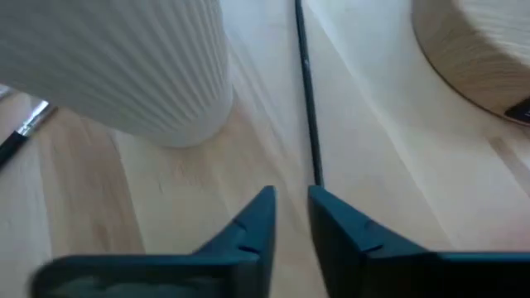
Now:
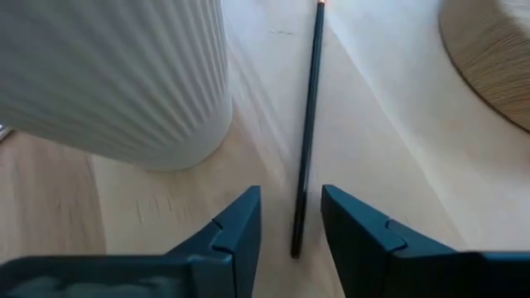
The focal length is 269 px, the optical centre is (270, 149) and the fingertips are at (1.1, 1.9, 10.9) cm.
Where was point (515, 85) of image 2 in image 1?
[469, 68]
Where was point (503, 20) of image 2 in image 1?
[457, 12]
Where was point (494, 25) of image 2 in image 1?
[449, 15]
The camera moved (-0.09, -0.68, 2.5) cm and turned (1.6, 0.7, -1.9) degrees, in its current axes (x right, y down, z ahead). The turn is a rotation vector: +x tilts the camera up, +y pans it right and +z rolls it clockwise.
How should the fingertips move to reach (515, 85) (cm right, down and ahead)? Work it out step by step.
In image 1: (469, 68)
Lens distortion: small
With the camera's turn undone = (469, 68) rotated by (-1.6, -0.7, 1.9) degrees = (465, 83)
Shift in x = 465 - 515 = -50 px
Pixels from centre = 465 - 270 = 195 px
Depth = (focal length * move right - pixels from centre * move ahead) / shift = (269 * (-0.09) - 195 * 2.5) / (-50) = (-24.21 - 487.5) / (-50) = -511.71 / (-50) = 10.2 cm
Right of the camera = (x - centre x) * depth / focal length = (515 - 270) * 10.2 / 269 = 9.3 cm
Down from the camera = (y - centre y) * depth / focal length = (85 - 149) * 10.2 / 269 = -2.4 cm
From the fingertips = (right, down, depth) - fingertips = (9.3, -2.4, 10.2) - (1.1, 1.9, 10.9) = (8.2, -4.3, -0.7) cm
Between the fingers? no
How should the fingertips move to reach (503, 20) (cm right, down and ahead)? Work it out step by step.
In image 1: (457, 12)
Lens distortion: small
With the camera's turn undone = (457, 12) rotated by (-1.6, -0.7, 1.9) degrees = (454, 28)
Shift in x = 454 - 503 = -49 px
Pixels from centre = 454 - 270 = 184 px
Depth = (focal length * move right - pixels from centre * move ahead) / shift = (269 * (-0.09) - 184 * 2.5) / (-49) = (-24.21 - 460) / (-49) = -484.21 / (-49) = 9.9 cm
Right of the camera: about 8.7 cm
Down from the camera: about -4.8 cm
From the fingertips = (right, down, depth) - fingertips = (8.7, -4.8, 9.9) - (1.1, 1.9, 10.9) = (7.6, -6.7, -1.0) cm
Between the fingers? no
